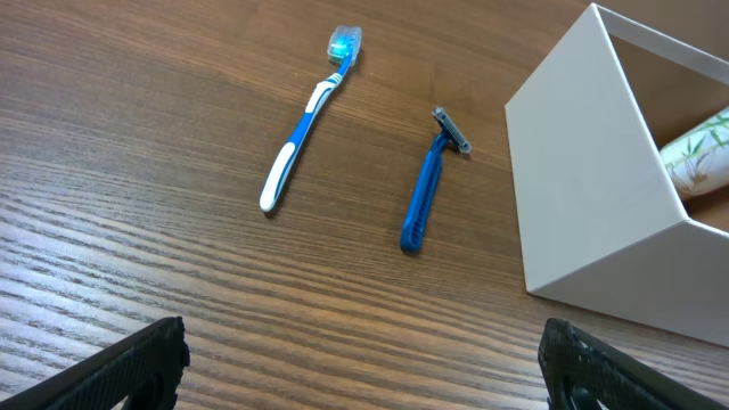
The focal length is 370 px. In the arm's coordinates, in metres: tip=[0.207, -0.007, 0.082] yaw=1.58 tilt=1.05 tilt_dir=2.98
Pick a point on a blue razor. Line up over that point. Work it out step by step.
Blue razor: at (418, 211)
Going straight down, the gripper lands at: (300, 382)
Offset right in the picture ≈ 0.063 m
Offset up in the picture ≈ 0.101 m
Picture right, in the arm's axes = (cos(yaw), sin(yaw)) = (cos(1.58), sin(1.58)) = (-0.009, 1.000)
Picture up, in the arm's axes = (-sin(yaw), cos(yaw)) = (-1.000, -0.009)
Move = offset right × picture right + offset up × picture up = 0.063 × (-0.009, 1.000) + 0.101 × (-1.000, -0.009) = (-0.102, 0.062) m
New position = tip + move = (0.207, -0.007) + (-0.102, 0.062) = (0.105, 0.055) m
Length of the move = √((-0.102)² + 0.062²) = 0.119 m
Lined up before the move (within 0.02 m)? 0.119 ≥ 0.02, so no
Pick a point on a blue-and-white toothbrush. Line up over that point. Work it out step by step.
Blue-and-white toothbrush: at (345, 40)
Going straight down, the gripper lands at: (300, 382)
Offset right in the picture ≈ 0.008 m
Offset up in the picture ≈ 0.253 m
Picture right, in the arm's axes = (cos(yaw), sin(yaw)) = (cos(1.58), sin(1.58)) = (-0.009, 1.000)
Picture up, in the arm's axes = (-sin(yaw), cos(yaw)) = (-1.000, -0.009)
Move = offset right × picture right + offset up × picture up = 0.008 × (-0.009, 1.000) + 0.253 × (-1.000, -0.009) = (-0.253, 0.006) m
New position = tip + move = (0.207, -0.007) + (-0.253, 0.006) = (-0.046, -0.001) m
Length of the move = √((-0.253)² + 0.006²) = 0.253 m
Lined up before the move (within 0.02 m)? 0.253 ≥ 0.02, so no
